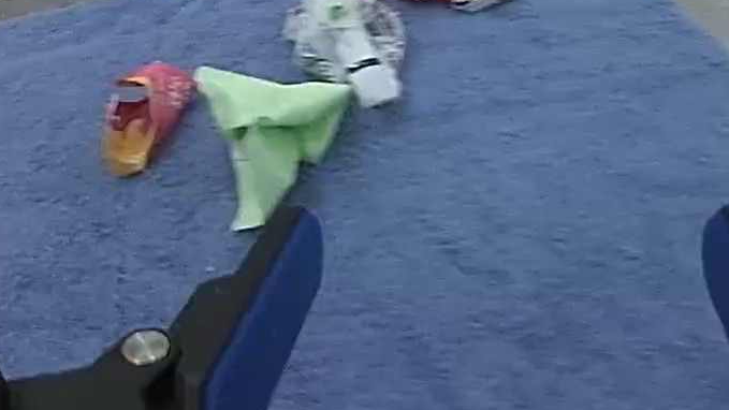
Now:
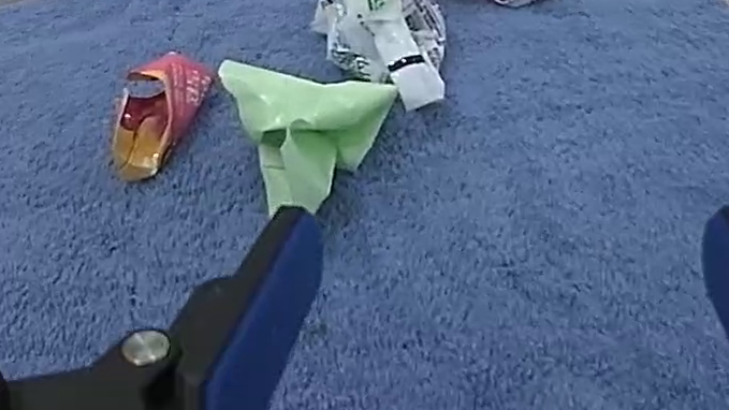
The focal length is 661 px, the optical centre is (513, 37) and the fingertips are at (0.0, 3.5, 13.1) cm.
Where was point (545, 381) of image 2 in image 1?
[475, 344]
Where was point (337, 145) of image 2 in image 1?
[300, 139]
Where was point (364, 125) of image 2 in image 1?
[323, 121]
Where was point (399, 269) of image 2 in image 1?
[352, 248]
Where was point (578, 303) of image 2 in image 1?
[508, 276]
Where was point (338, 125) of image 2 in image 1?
[300, 121]
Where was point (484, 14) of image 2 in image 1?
[441, 19]
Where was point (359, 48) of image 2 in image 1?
[323, 53]
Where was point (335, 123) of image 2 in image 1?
[296, 119]
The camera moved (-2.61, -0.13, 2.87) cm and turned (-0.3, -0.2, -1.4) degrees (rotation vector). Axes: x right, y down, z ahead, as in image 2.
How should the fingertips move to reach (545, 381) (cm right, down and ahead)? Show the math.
Match in image 1: (475, 344)
Lens distortion: too large to triangulate
Estimated depth ≈ 19.2 cm
Right of the camera ≈ 1.0 cm
Down from the camera ≈ 11.1 cm
From the fingertips = (right, down, depth) - fingertips = (1.0, 11.1, 19.2) - (0.0, 3.5, 13.1) = (1.0, 7.6, 6.1) cm
Between the fingers? no
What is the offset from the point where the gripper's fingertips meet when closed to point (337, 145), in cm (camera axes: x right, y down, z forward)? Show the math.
Match in image 1: (300, 139)
Lens distortion: too large to triangulate
Estimated depth ≈ 25.7 cm
Right of the camera ≈ -7.1 cm
Down from the camera ≈ 4.3 cm
From the fingertips = (right, down, depth) - fingertips = (-7.1, 4.3, 25.7) - (0.0, 3.5, 13.1) = (-7.1, 0.8, 12.6) cm
Between the fingers? no
